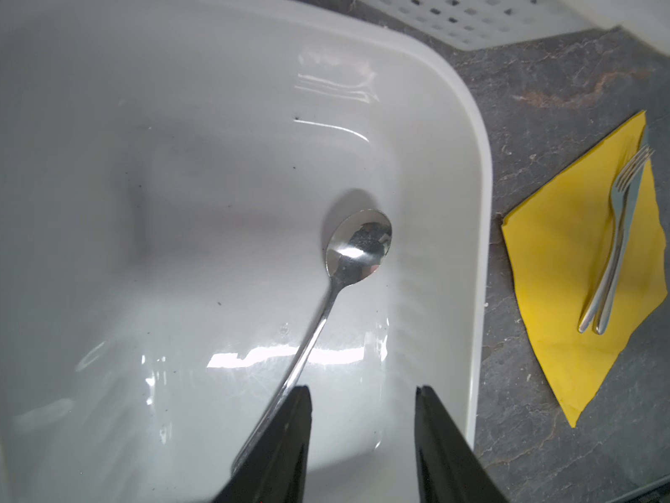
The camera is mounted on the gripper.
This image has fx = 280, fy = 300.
Q: Pulling the fork near column 622, row 182 toward the side edge of the photo it's farthest from: left or right?
A: left
Q: In a NumPy image array indexed as img[row, col] with row 0 at the top, is the row index of the spoon near column 323, row 313 larger than that of the fork near column 622, row 182?
A: yes
Q: If the image were mirrored left-to-right, which side would the spoon near column 323, row 313 be on relative to the fork near column 622, row 182, right or left?
A: right
Q: Imagine walking toward the camera from a point far beyond both objects along its line of sight. Which would you reach first, the fork near column 622, row 182 or the spoon near column 323, row 313?
A: the fork
